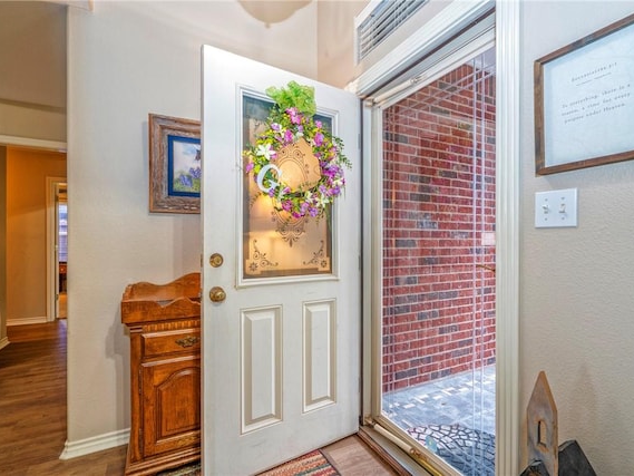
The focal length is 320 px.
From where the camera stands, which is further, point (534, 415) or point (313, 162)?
point (313, 162)

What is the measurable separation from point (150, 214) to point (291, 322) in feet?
3.57

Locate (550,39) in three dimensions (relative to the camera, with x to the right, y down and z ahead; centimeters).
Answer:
(73, -62, 99)

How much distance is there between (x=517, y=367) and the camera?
3.57 ft

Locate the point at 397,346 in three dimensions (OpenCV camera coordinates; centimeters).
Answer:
(52, 70, 205)

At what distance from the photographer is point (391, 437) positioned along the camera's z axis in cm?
177

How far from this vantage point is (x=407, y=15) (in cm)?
158

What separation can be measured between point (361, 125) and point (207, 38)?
1181mm

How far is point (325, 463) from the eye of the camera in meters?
1.64

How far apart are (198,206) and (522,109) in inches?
69.1

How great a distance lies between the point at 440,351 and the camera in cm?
213

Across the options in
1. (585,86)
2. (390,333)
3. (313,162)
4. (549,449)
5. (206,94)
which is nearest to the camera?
(549,449)

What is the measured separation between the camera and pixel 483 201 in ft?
5.52

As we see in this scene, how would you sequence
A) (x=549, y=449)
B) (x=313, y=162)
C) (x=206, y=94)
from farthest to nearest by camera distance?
(x=313, y=162) > (x=206, y=94) > (x=549, y=449)

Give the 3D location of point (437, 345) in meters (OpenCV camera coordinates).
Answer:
(0.81, 0.72, 2.14)

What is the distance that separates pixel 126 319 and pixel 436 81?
205cm

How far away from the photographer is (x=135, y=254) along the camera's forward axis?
1.89 m

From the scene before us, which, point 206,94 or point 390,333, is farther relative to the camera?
point 390,333

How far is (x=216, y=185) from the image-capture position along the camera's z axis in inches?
57.1

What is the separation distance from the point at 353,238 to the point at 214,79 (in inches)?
42.3

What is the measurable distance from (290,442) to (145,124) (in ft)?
6.46

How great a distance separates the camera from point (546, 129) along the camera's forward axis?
39.2 inches

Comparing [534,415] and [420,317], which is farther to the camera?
[420,317]
